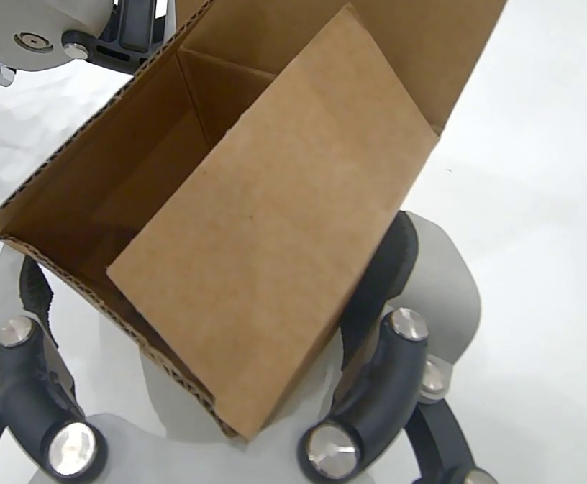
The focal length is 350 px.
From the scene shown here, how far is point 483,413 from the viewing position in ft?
0.467

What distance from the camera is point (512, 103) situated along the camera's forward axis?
0.201m

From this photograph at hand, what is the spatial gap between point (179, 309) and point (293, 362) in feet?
0.083

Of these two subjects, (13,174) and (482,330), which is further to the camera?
(13,174)

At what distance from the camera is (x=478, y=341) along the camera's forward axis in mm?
152

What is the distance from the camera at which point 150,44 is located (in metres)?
0.108

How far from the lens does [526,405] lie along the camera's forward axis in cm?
14.3

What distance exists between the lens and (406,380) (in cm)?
7.5

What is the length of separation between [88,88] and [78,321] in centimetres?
17.0

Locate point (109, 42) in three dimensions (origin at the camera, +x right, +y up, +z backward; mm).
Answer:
(-61, 65, -101)

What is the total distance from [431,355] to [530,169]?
0.138 metres

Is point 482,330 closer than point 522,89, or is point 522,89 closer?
point 482,330

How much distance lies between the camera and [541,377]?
0.482 ft

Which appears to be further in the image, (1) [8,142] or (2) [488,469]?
(1) [8,142]

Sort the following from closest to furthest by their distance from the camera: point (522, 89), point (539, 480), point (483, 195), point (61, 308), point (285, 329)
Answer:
point (285, 329) → point (539, 480) → point (61, 308) → point (483, 195) → point (522, 89)

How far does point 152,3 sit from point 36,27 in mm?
41

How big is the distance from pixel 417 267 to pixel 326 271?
23mm

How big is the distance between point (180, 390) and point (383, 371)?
10.1 centimetres

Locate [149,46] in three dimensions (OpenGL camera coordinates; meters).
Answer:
(-0.049, 0.066, -0.107)

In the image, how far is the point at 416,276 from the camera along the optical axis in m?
0.089

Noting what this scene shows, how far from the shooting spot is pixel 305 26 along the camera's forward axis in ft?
0.311

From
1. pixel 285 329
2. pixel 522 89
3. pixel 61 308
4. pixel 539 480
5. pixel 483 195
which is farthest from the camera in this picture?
pixel 522 89

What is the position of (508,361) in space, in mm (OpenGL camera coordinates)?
(77, -44, -149)
